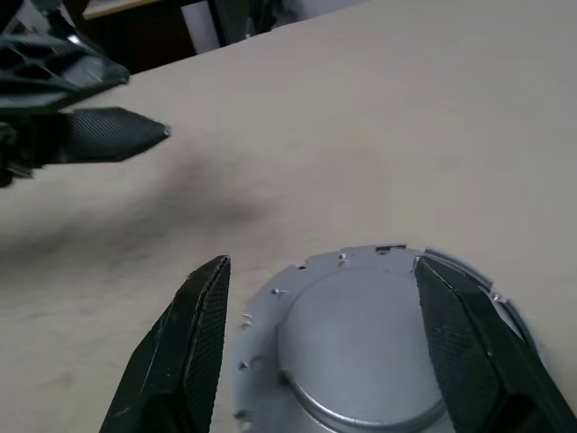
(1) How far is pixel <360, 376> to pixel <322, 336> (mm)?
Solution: 17mm
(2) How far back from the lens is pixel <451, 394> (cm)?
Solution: 7.6cm
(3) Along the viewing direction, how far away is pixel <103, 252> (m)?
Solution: 0.191m
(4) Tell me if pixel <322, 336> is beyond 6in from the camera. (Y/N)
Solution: N
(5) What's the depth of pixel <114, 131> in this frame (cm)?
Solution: 17.0cm
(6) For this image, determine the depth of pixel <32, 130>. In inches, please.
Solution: 6.4in
